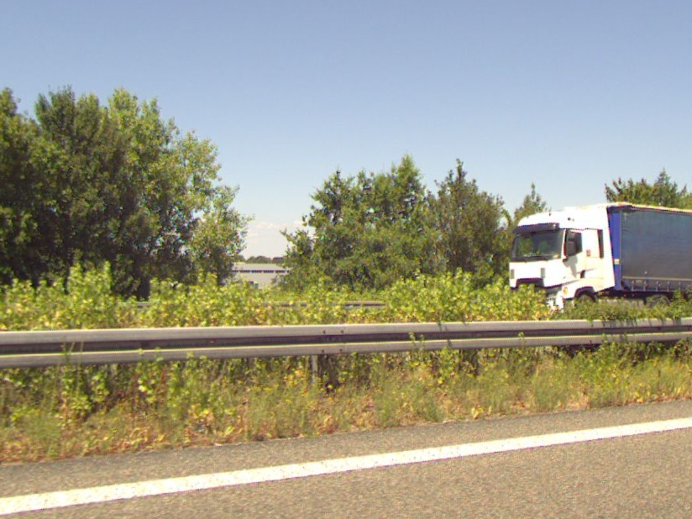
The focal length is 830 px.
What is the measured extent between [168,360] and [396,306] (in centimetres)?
295

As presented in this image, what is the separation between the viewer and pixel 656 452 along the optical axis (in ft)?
21.4

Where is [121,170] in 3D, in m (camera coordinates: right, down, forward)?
(-8.59, -3.24, 31.30)

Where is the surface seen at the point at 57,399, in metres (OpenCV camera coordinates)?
(-2.69, 1.26, 7.65)

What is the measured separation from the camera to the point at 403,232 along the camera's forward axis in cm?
3745

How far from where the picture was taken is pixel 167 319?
8156mm

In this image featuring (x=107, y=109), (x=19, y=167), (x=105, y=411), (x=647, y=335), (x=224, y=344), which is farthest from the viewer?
(x=107, y=109)

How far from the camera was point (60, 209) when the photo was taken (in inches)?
1153

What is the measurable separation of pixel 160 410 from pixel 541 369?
4.19 meters

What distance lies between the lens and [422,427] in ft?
23.3

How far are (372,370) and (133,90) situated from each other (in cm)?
2951

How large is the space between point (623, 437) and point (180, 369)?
3956 mm

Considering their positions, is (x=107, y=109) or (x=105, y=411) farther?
(x=107, y=109)

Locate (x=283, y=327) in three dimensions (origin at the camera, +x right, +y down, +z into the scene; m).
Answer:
(-0.64, 0.66, 8.39)

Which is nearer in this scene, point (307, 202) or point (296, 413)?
point (296, 413)

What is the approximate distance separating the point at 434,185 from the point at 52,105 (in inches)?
733

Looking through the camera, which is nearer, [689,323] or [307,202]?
[689,323]

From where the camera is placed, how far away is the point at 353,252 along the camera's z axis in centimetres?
3679

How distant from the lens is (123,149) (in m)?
33.1

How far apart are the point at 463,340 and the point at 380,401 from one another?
2.34 metres

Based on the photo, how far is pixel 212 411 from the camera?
722 cm

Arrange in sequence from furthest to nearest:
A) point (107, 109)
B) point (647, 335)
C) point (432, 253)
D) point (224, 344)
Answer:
point (432, 253)
point (107, 109)
point (647, 335)
point (224, 344)

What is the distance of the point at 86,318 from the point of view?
296 inches
